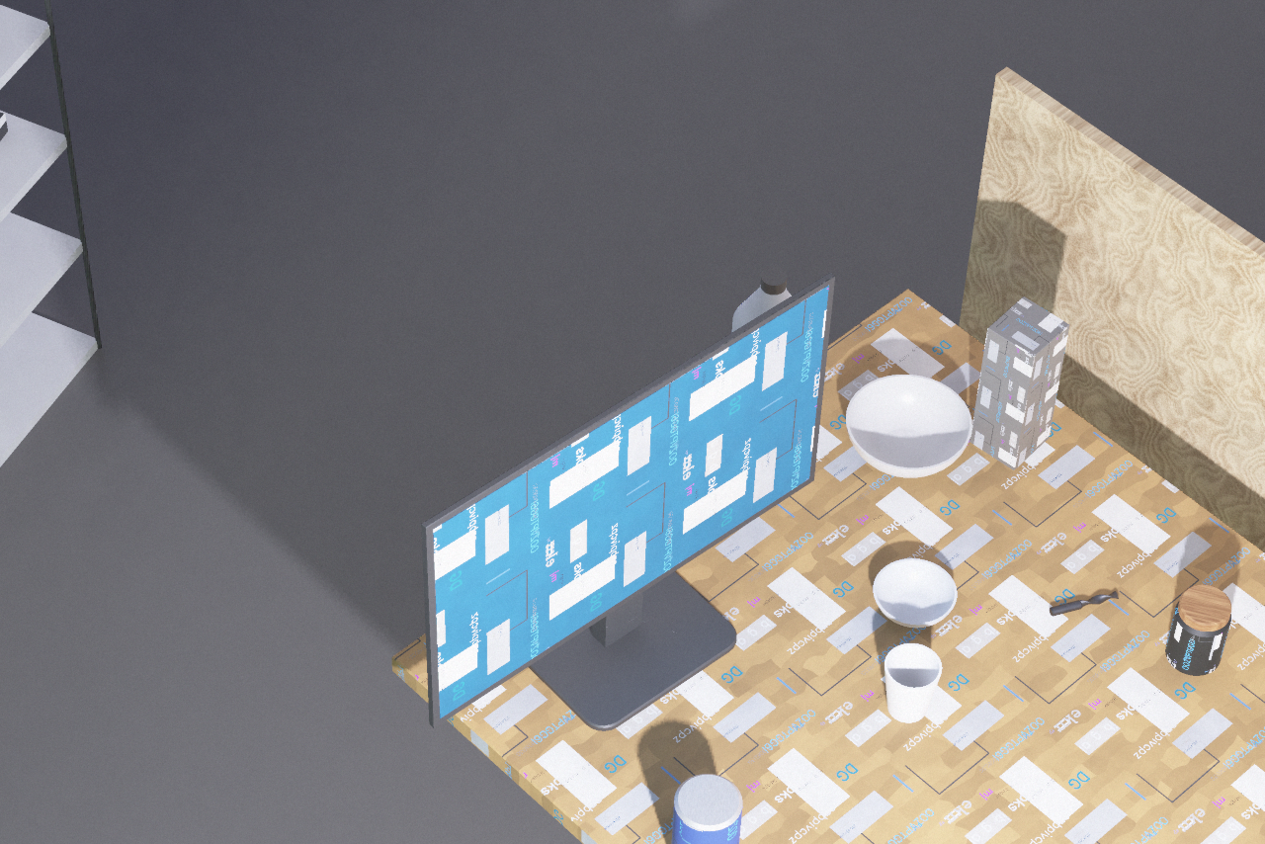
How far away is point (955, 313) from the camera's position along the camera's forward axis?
5084mm

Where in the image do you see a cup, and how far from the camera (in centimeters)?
[910, 681], 369.8 centimeters

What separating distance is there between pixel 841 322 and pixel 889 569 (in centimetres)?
131.2

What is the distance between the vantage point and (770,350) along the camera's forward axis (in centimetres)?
354.3

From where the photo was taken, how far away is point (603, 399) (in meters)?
4.948

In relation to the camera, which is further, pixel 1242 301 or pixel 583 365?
pixel 583 365

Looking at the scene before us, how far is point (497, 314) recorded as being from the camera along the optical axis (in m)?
5.059

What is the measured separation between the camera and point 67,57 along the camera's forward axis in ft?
17.784

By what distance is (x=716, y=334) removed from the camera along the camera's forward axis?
5.042 m

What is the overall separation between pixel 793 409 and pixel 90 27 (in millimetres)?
2217

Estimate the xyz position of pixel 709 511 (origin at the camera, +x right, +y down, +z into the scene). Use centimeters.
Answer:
(8.7, 10.2, 367.5)

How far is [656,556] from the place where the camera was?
365.8 centimetres

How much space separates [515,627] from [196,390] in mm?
1525

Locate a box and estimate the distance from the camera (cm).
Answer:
(1019, 382), 382.6 cm

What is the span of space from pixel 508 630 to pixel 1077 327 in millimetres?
991

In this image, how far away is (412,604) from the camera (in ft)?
15.355

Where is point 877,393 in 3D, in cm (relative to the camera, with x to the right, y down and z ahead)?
(30.0, -3.5, 396.6)

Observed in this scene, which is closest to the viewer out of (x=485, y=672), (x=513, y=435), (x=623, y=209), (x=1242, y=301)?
(x=485, y=672)

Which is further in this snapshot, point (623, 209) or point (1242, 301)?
point (623, 209)
